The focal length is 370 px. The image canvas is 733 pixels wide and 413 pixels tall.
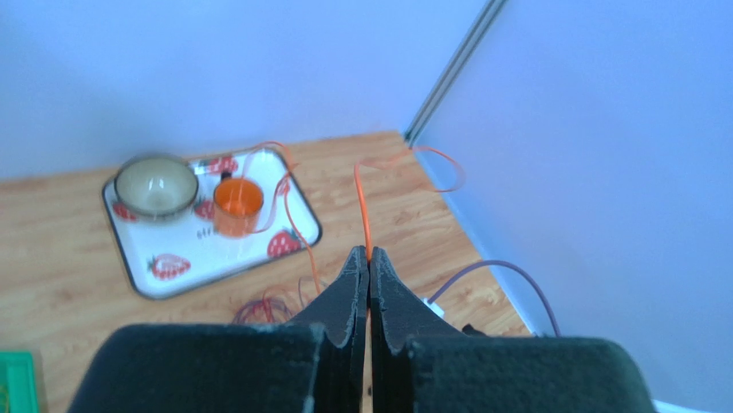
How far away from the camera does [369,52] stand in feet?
2.576

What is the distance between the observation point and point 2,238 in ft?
1.890

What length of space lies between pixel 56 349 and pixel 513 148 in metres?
0.919

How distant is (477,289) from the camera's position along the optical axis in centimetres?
86.8

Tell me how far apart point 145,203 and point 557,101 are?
0.821 metres

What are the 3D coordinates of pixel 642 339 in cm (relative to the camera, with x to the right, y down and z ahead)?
(53.0, 25.4, 72.0)

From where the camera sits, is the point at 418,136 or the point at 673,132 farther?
the point at 418,136

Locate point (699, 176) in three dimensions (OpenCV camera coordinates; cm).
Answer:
(53.0, -5.4, 59.4)

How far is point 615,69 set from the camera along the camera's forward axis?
0.657 metres

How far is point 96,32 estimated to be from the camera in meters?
0.505

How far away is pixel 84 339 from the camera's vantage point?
54.4 centimetres

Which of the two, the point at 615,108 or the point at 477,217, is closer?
the point at 615,108

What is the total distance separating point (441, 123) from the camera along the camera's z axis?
3.393ft

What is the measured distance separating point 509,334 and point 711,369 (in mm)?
340

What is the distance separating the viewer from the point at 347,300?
3.58 inches

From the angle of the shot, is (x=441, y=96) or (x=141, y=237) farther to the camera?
(x=441, y=96)

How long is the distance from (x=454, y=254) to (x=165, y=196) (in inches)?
25.13

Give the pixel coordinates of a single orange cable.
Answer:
[362, 194]
